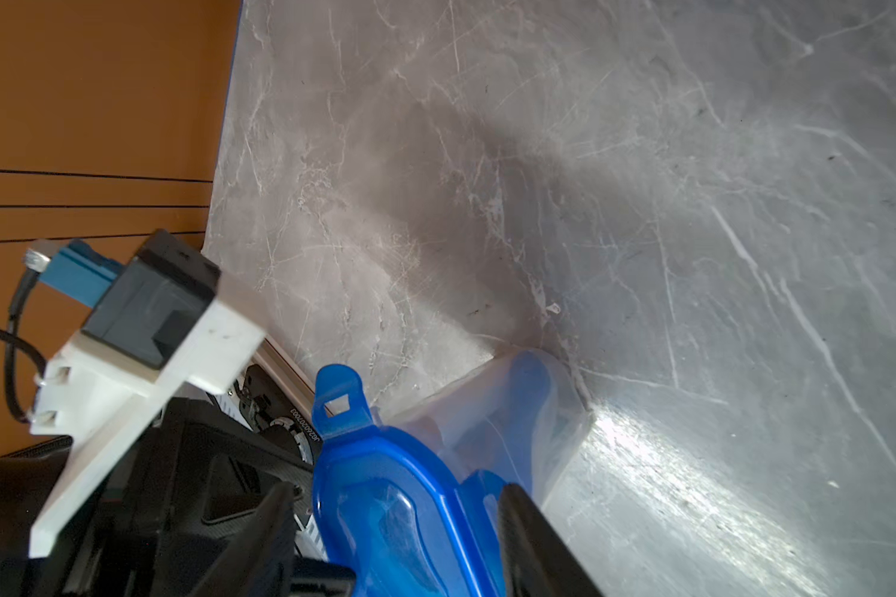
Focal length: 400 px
what's the in-plane offset to the blue lid from the tool tip's line
(A) right 2 millimeters, up 51 millimeters
(B) right 2 millimeters, down 51 millimeters

(B) right 2 millimeters, down 51 millimeters

How far does the camera sit from the blue lid?
(A) 146 millimeters
(B) 66 millimeters
(C) 44 millimeters
(D) 98 millimeters

(A) 146 millimeters

